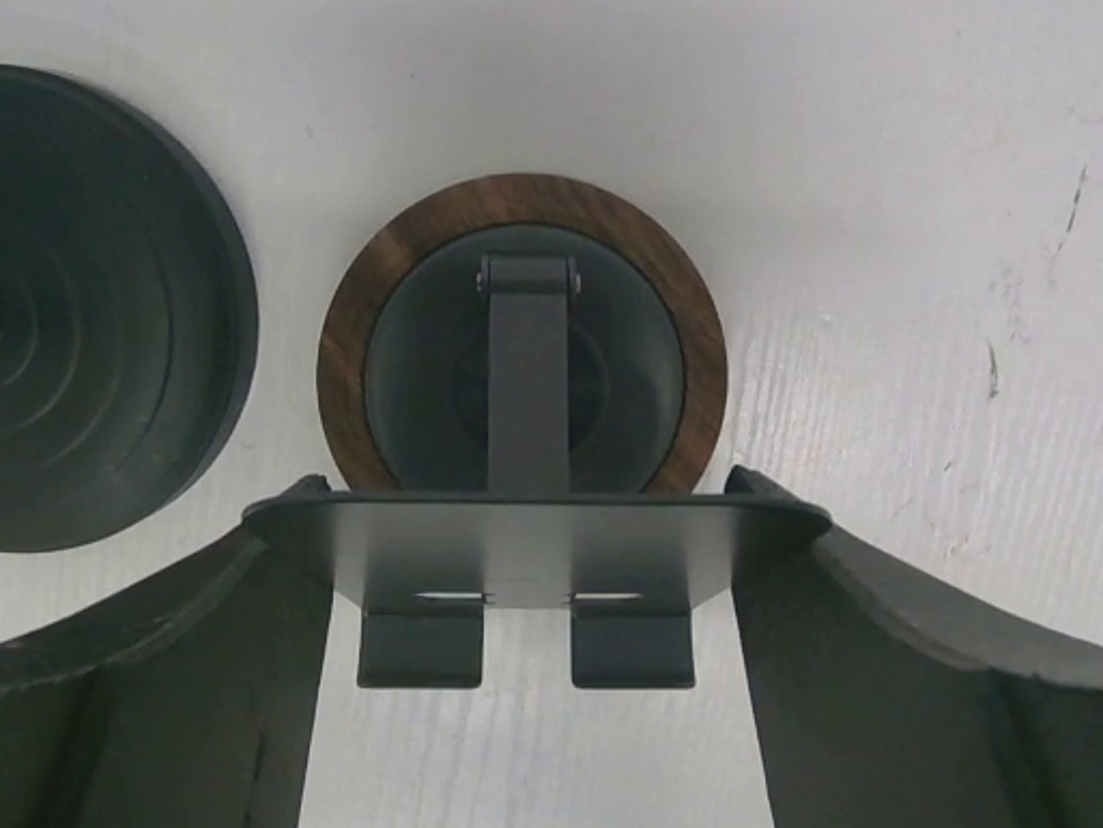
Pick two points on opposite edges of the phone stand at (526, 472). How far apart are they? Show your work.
Actual size ≈ 11.1 cm
Edge pixels: (365, 249), (679, 685)
Size in pixels = √((679 - 365)² + (685 - 249)²) = 537 px
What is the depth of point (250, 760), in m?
0.101
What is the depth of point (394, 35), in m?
0.191
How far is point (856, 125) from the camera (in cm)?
19.1
